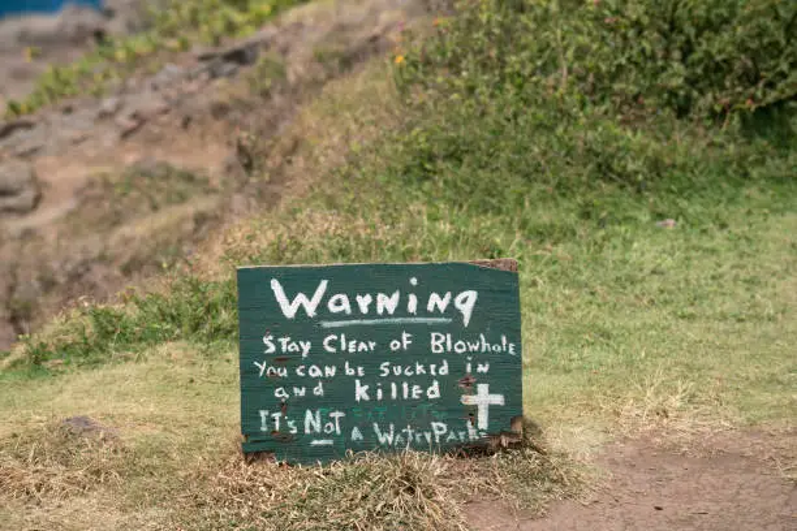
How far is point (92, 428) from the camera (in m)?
4.926
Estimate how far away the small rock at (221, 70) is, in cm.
1350.8
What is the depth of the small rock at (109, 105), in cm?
1353.1
